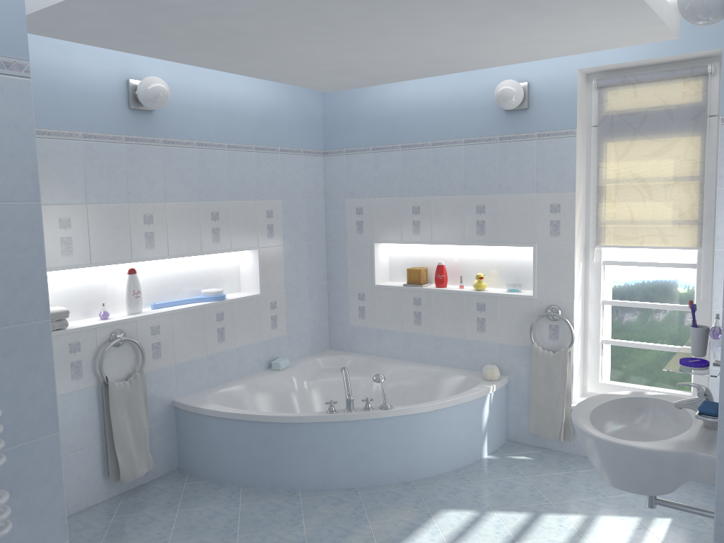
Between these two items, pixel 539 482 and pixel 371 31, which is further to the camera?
pixel 539 482

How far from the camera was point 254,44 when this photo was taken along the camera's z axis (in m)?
2.98

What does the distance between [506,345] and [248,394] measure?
177 cm

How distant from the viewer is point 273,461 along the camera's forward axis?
11.8ft

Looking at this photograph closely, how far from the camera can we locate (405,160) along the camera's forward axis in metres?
4.52

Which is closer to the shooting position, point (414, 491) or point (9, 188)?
point (9, 188)

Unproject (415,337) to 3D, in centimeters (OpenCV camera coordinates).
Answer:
(39, 49, 463)

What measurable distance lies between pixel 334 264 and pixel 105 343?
78.2 inches

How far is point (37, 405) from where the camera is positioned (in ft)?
5.79

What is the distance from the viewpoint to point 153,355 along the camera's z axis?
3757 mm

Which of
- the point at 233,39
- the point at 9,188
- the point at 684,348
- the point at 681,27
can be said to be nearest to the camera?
the point at 9,188

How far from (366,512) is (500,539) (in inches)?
28.0

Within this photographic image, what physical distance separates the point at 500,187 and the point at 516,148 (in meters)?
0.26

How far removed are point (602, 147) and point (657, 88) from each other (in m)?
0.44

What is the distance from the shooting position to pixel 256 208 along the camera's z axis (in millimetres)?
4389

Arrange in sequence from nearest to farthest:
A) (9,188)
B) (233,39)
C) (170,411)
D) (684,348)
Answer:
(9,188) < (684,348) < (233,39) < (170,411)

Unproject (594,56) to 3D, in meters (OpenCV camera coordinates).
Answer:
(1.37, -1.27, 3.69)

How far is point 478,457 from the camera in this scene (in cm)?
396

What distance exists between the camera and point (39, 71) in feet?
10.3

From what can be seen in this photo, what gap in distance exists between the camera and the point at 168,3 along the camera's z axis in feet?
7.71

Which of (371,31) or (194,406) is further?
(194,406)

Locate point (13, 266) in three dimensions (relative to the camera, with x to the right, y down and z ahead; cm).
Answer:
(-94, -1, 170)

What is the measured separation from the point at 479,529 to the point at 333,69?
103 inches
